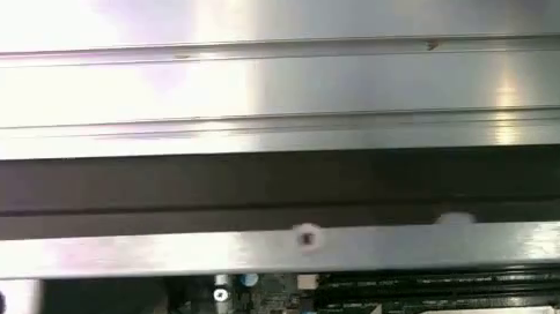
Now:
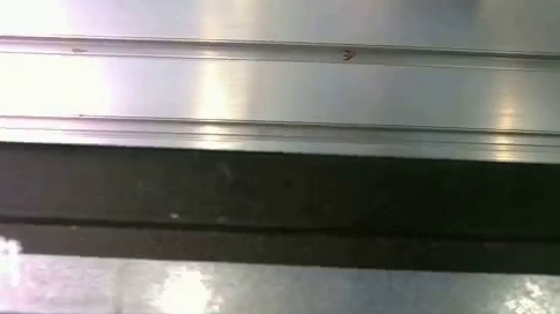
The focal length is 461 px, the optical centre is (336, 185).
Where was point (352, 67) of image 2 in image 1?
[435, 56]
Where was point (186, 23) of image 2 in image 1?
[284, 25]
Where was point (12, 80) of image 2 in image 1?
[126, 89]
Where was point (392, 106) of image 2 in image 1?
[476, 90]
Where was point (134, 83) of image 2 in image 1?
[239, 84]
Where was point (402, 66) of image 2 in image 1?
[482, 52]
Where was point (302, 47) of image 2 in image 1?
[391, 41]
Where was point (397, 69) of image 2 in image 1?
[478, 55]
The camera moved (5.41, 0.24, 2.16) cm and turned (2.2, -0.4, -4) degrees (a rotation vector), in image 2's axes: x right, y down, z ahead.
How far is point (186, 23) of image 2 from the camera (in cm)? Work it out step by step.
Same point in image 1: (284, 25)
Lens distortion: small
Corrected for the turn = (284, 25) rotated by (-2.2, 0.4, 4) degrees = (298, 42)
Disparity in x = 298 - 186 = 112 px
Pixels from centre = 298 - 336 = -38 px
Depth = (focal length · move right - pixels from centre · move ahead) / disparity = (461 · 5.41 - (-38) · 2.16) / 112 = (2494.01 - (-82.08)) / 112 = 2576.09 / 112 = 23.0 cm
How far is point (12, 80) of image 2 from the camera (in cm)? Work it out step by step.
Same point in image 1: (126, 89)
Lens distortion: small
Corrected for the turn = (126, 89) rotated by (-2.2, 0.4, 4) degrees = (138, 93)
Disparity in x = 138 - 12 = 126 px
Pixels from centre = 138 - 336 = -198 px
Depth = (focal length · move right - pixels from centre · move ahead) / disparity = (461 · 5.41 - (-198) · 2.16) / 126 = (2494.01 - (-427.68)) / 126 = 2921.69 / 126 = 23.2 cm
